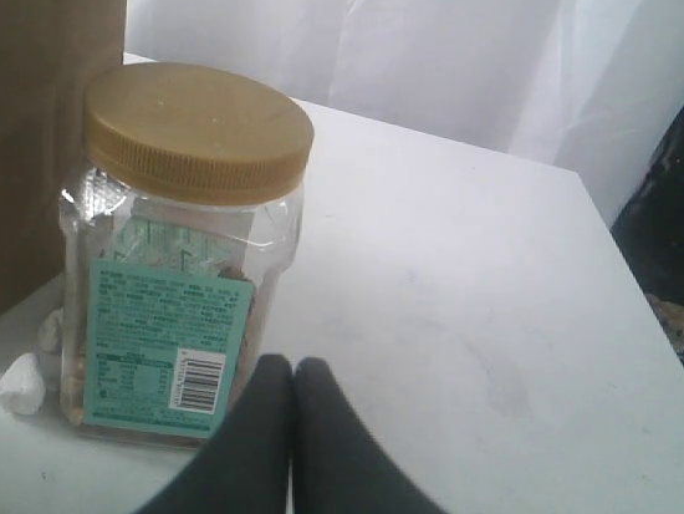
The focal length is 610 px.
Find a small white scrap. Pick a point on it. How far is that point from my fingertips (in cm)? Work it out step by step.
Where the fingertips would meet: at (291, 400), depth ≈ 12.0 cm
Small white scrap: at (18, 392), depth ≈ 29.0 cm
Forward = object depth − fingertip depth = 29.0 − 12.0 = 17.0 cm
Right of the fingertips ≈ -12.9 cm
Down from the fingertips ≈ 4.1 cm
Straight-line distance = √(forward² + right² + down²) = √(17.0² + (-12.9)² + 4.1²) = 21.7 cm
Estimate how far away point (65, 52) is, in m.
0.29
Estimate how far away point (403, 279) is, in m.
0.46
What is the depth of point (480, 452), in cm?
33.1
